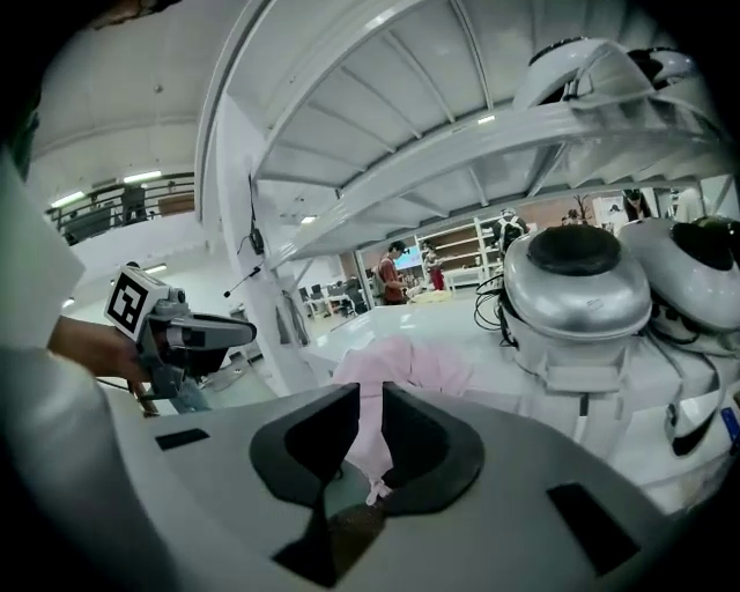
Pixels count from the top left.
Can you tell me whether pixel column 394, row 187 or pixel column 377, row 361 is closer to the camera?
pixel column 394, row 187
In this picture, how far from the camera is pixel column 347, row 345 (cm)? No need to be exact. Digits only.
67
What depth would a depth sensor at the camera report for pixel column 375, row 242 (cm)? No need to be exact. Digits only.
99
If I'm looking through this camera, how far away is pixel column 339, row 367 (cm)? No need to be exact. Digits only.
36
